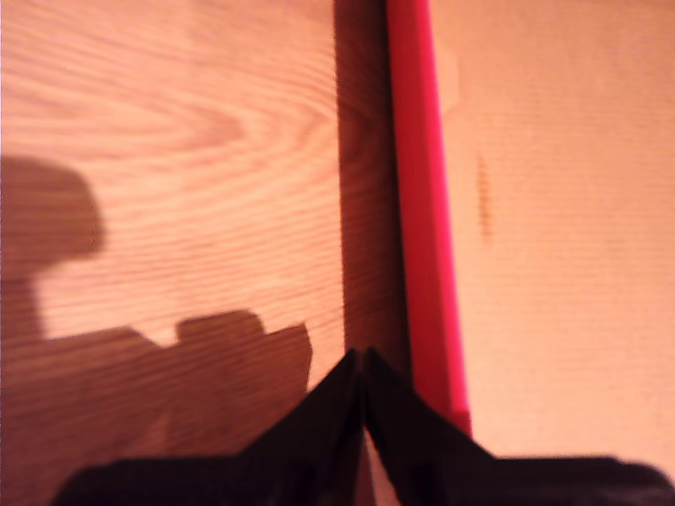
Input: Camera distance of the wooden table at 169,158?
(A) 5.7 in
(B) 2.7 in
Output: (A) 5.7 in
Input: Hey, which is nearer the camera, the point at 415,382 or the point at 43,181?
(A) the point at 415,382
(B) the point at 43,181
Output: (B) the point at 43,181
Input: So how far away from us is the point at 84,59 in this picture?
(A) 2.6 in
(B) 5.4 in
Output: (B) 5.4 in
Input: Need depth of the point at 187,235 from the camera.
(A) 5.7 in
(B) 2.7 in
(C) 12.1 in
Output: (A) 5.7 in
